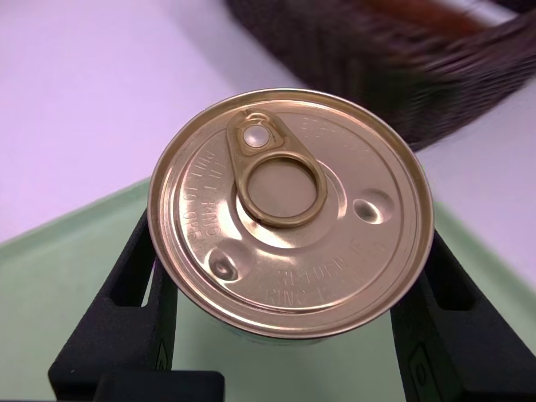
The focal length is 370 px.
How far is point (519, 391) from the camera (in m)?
0.065
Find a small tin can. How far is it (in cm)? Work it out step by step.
Location: (291, 201)
Endpoints: (148, 214), (433, 214)
Size in pixels = 433 − 148 = 285 px
Real size ≈ 6.8 cm
Depth = focal length × real size / size in pixels = 370 × 6.8 / 285 = 8.8 cm
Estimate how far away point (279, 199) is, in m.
0.088
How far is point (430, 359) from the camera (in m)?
0.078
